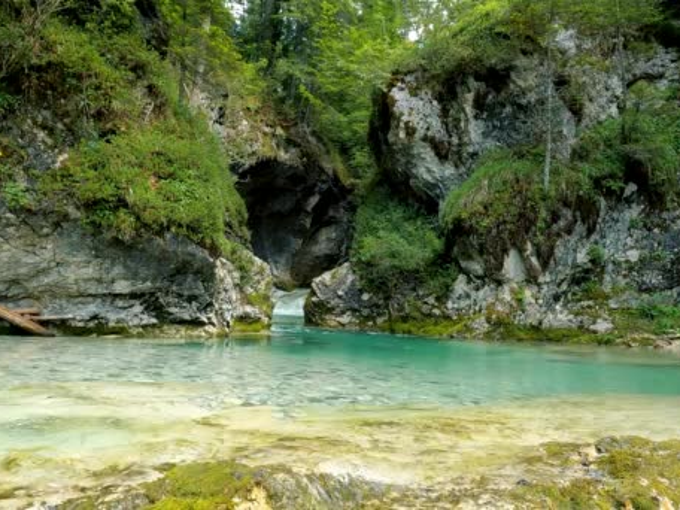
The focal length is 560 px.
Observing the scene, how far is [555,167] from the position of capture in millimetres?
16943

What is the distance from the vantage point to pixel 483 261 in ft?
55.4

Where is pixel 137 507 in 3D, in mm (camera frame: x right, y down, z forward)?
(-857, 1072, 2332)

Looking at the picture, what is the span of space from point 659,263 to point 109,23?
50.6 feet

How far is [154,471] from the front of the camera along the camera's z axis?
2814 millimetres

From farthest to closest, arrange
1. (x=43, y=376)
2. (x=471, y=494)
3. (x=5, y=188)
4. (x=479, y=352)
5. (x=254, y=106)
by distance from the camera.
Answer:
(x=254, y=106), (x=479, y=352), (x=5, y=188), (x=43, y=376), (x=471, y=494)

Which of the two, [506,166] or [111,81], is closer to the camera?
[111,81]

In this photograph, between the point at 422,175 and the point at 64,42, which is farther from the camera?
the point at 422,175

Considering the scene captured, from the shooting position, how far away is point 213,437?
144 inches

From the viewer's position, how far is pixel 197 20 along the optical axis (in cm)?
1863

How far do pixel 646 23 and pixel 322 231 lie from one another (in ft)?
55.5

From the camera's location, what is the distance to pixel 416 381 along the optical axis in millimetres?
7213

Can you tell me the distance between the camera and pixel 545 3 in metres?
15.9

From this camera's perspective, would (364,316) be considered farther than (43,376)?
Yes

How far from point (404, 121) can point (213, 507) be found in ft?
60.5

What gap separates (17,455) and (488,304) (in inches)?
582

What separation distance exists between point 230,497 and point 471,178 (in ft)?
54.6

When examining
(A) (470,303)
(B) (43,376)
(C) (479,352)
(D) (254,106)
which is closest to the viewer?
(B) (43,376)

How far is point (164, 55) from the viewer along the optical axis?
15.7 m

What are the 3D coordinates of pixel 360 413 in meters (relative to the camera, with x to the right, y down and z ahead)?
(0.17, 1.36, 4.85)

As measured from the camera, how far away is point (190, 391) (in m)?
5.46

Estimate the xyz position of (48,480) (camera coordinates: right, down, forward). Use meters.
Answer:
(-1.41, 1.09, 2.63)

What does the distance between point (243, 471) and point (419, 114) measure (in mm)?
18146
